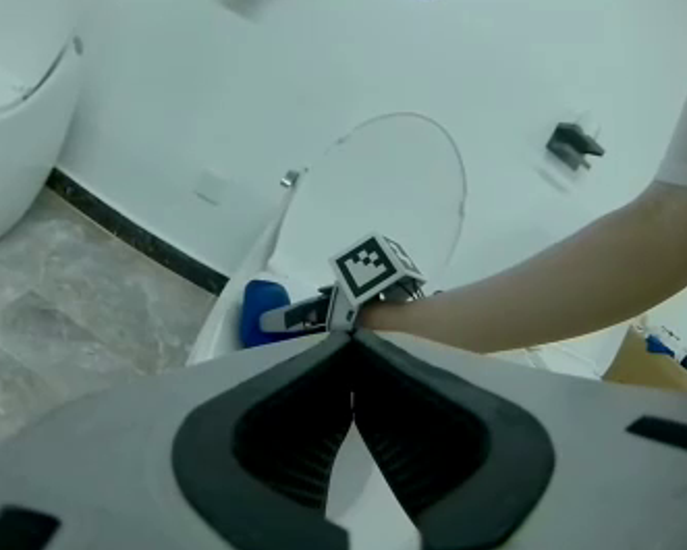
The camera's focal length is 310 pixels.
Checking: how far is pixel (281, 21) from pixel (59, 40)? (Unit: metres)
0.595
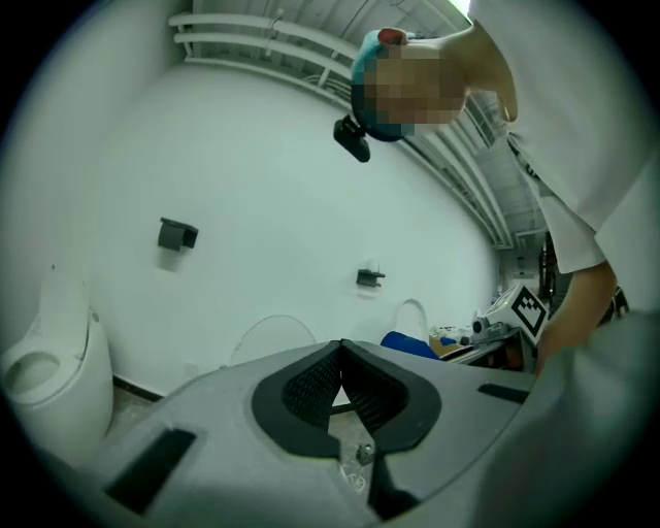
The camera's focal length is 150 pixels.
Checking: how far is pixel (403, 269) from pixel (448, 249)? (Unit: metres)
0.863
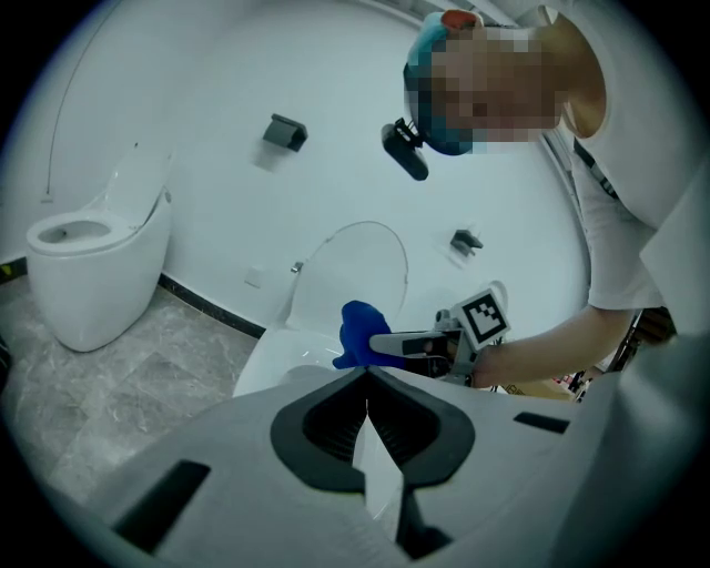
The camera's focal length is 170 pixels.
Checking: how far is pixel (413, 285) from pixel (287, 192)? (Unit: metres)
0.826
